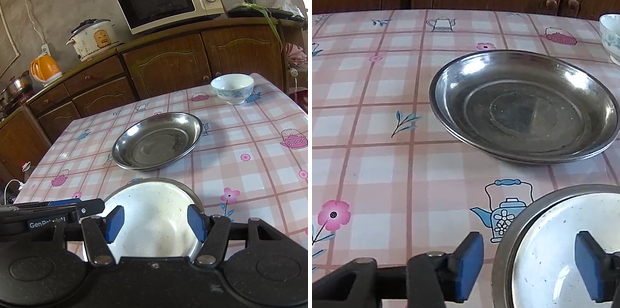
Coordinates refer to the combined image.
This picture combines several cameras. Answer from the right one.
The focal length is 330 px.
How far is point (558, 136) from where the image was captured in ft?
1.105

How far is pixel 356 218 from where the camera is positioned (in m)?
0.264

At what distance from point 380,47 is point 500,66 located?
0.197 metres

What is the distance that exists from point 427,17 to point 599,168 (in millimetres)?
421

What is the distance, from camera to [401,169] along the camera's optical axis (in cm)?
30.3

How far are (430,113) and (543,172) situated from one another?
0.142 m

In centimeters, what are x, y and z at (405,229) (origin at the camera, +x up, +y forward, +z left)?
(-6.0, 25.8, 5.1)

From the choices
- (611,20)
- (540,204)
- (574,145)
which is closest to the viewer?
(540,204)

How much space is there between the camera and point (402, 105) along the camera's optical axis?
0.370 metres

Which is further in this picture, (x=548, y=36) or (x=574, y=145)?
(x=548, y=36)

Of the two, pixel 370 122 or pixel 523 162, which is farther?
pixel 370 122

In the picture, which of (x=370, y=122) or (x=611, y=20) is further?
(x=611, y=20)

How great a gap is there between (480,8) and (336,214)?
65.0cm

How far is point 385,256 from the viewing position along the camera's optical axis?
0.786 feet

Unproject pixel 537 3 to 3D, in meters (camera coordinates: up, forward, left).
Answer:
(0.379, 0.736, -0.164)

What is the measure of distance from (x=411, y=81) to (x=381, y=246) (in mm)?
229

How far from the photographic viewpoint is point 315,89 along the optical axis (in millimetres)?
391

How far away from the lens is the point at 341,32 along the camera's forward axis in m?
0.509

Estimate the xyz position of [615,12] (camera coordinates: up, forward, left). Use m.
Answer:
(0.387, 0.745, -0.382)

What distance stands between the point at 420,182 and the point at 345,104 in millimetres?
155

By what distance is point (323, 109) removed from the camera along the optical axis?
0.362 meters

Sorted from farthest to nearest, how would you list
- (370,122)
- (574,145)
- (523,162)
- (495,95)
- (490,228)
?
(495,95)
(370,122)
(574,145)
(523,162)
(490,228)

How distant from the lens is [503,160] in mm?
313
